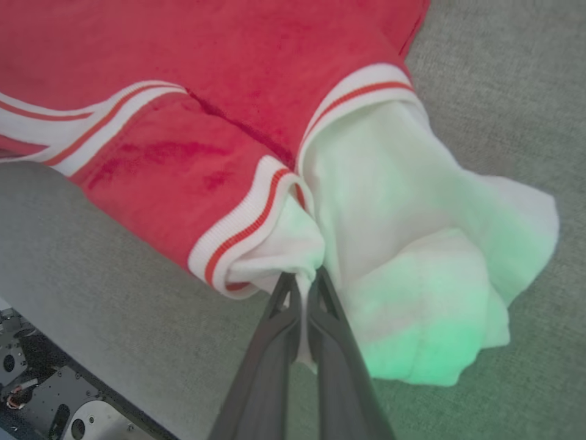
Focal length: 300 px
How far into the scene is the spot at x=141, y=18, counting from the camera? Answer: 0.175m
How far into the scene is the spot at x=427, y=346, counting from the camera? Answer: 0.084m
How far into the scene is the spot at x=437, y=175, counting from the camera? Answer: 0.095m
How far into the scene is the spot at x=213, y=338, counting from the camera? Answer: 0.139m
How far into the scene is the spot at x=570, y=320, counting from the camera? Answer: 0.099m
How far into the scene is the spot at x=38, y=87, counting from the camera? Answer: 0.185m
